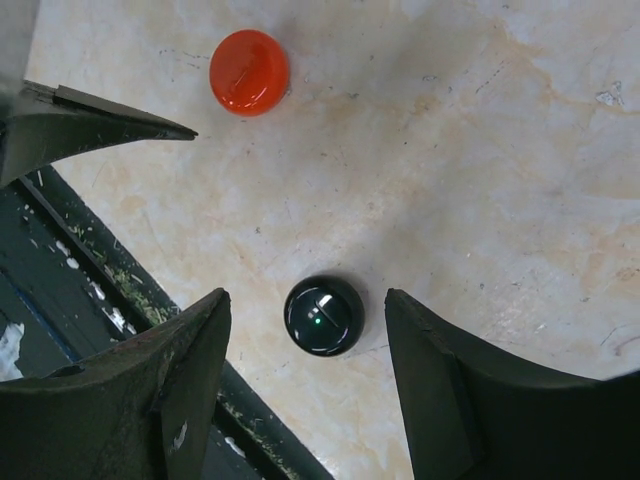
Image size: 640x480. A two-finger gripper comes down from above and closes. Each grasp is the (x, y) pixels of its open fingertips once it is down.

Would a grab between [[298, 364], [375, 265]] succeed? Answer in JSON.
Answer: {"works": true}

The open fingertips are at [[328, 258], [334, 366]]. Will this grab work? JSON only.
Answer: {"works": true}

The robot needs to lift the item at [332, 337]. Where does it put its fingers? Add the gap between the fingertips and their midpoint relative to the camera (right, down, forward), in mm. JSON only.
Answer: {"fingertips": [[289, 269], [367, 357]], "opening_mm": 71, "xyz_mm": [5, 42, 240]}

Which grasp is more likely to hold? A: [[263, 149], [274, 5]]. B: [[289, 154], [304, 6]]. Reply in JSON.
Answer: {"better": "A", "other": "slips"}

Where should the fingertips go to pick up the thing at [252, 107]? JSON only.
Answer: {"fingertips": [[227, 129], [285, 24]]}

